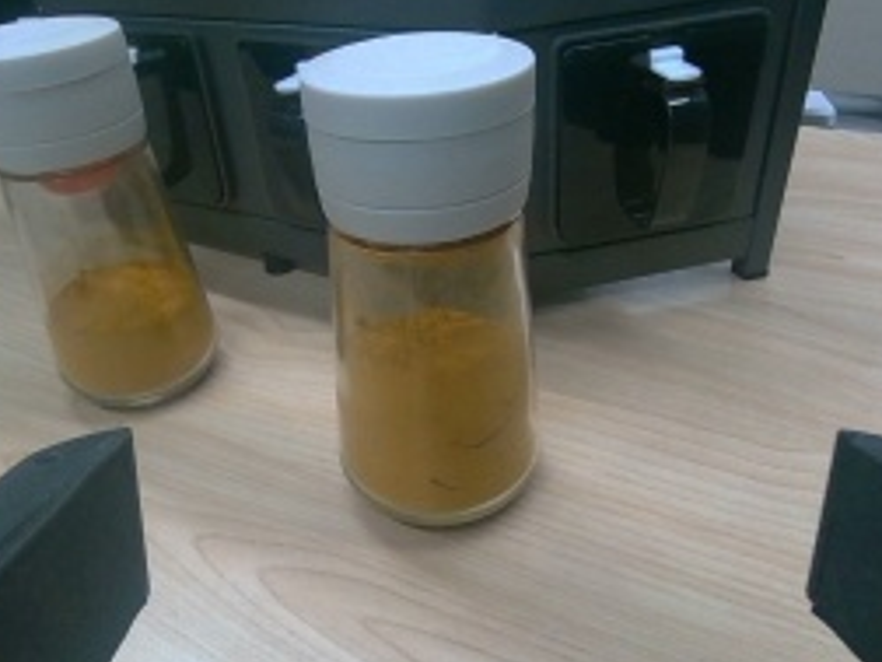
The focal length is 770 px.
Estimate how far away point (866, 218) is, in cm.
40.2
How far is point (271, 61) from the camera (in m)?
0.330
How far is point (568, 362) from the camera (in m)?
0.324
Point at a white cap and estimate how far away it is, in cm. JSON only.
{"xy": [40, 75], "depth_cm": 23.8}
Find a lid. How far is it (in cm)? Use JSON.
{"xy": [432, 85], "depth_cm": 17.3}
